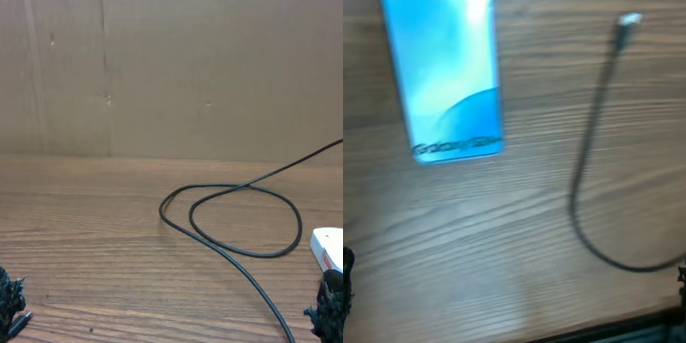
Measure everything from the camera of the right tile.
how far till the fingertips are even with the phone at (442, 56)
Roughly is fine. Say it as you would aloud. -> Nineteen centimetres.
To line the hand up with the phone at (442, 56), how far left or right, and how far up or down? Roughly is fine. Say it as you would aloud. -> Left six centimetres, then up two centimetres.
